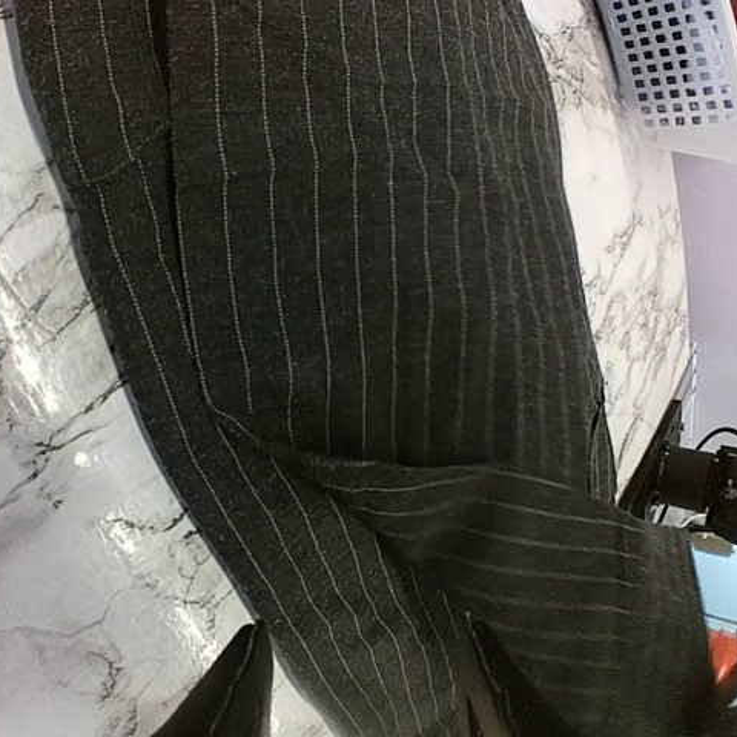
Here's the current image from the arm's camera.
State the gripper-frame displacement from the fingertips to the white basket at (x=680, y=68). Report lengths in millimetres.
224 to the right, 173 up, 275 forward
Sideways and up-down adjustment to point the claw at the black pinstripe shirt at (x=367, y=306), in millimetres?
1 to the right, 44 up
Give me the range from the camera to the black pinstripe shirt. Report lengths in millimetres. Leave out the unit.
148
